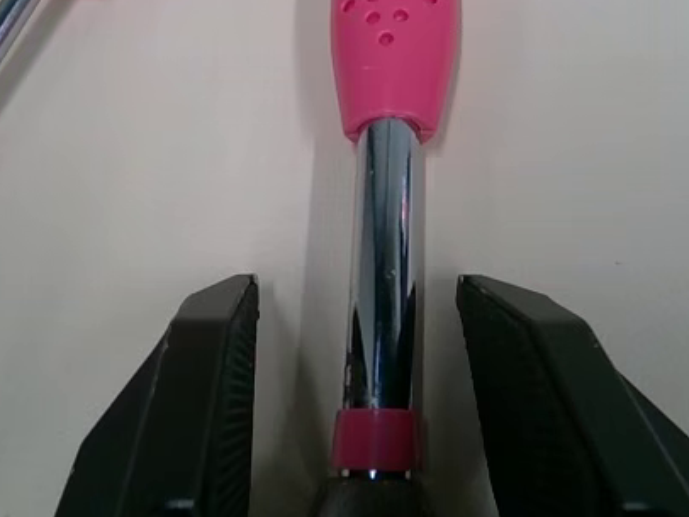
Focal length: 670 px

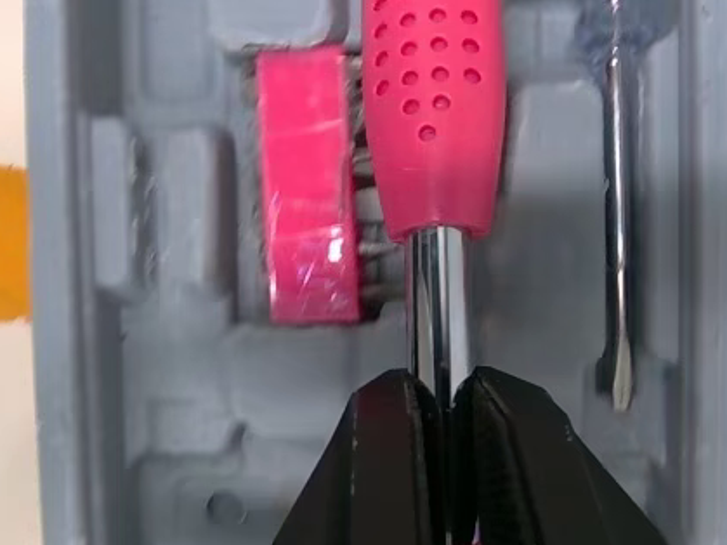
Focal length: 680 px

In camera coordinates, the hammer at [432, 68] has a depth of 10.2 cm.
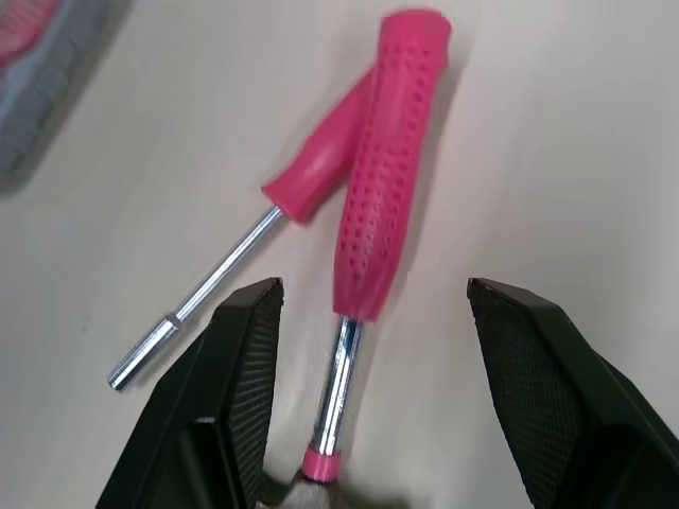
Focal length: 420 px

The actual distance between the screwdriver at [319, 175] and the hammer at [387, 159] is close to 2.7 cm.
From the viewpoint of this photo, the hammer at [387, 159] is 13.5 cm away.
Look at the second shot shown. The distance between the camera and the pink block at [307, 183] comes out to 12.1 cm.
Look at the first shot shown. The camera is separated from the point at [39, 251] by 10.6 cm.
